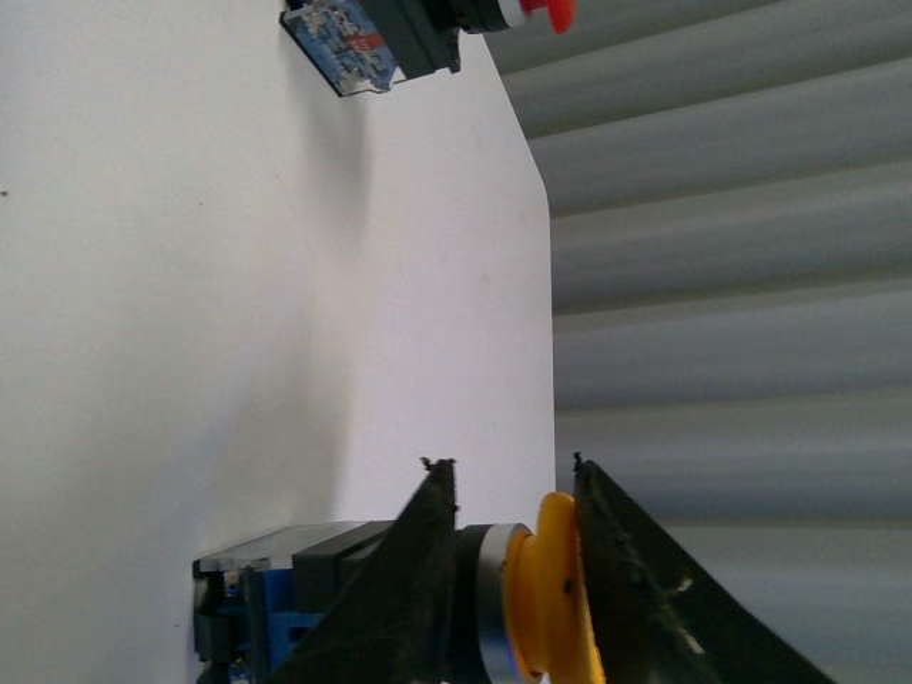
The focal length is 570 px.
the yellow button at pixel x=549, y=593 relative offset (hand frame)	right 0.006 m, down 0.005 m and back 0.021 m
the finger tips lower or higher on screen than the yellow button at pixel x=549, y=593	higher
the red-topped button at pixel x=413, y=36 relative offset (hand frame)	left 0.020 m, up 0.066 m and forward 0.103 m
